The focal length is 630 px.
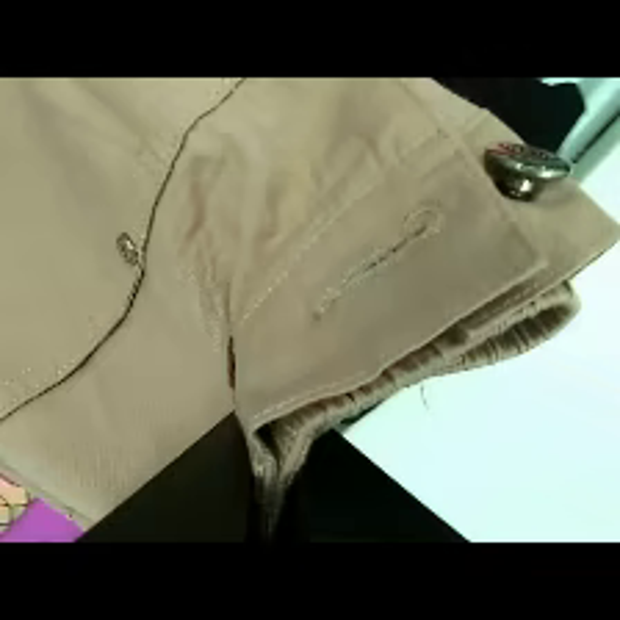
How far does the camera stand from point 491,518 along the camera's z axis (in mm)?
413

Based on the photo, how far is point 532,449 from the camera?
40.2 cm

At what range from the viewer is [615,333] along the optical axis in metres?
0.374

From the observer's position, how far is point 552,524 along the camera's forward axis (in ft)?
1.360

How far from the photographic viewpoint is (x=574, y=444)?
0.399 m

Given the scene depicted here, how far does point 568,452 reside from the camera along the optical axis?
1.315 ft
